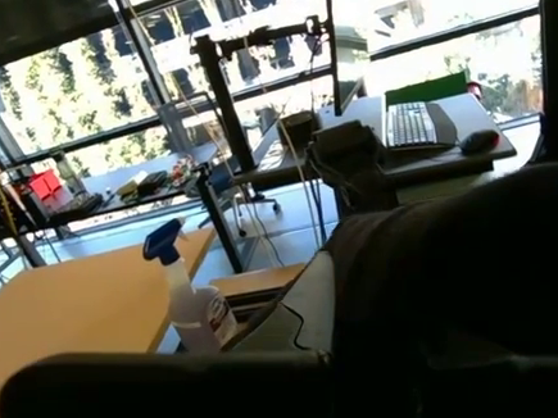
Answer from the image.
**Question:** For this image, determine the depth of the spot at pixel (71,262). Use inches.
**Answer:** 55 in

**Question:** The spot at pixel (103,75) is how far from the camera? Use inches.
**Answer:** 132 in

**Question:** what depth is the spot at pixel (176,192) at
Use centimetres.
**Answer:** 209 cm

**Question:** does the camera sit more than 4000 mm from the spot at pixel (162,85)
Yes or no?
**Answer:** no

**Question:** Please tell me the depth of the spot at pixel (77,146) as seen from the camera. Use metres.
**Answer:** 3.64 m

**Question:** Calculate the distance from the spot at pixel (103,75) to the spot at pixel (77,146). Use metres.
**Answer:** 0.68 m

